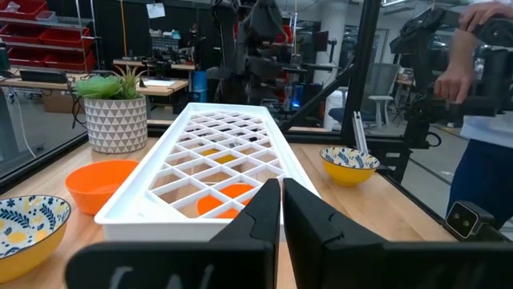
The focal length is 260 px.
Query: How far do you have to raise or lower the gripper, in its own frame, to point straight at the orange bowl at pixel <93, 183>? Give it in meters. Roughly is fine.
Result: Down 0.15 m.
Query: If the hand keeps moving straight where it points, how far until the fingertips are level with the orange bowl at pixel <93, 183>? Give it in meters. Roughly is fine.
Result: Roughly 0.29 m.
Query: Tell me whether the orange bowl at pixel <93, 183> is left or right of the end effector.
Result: Left.
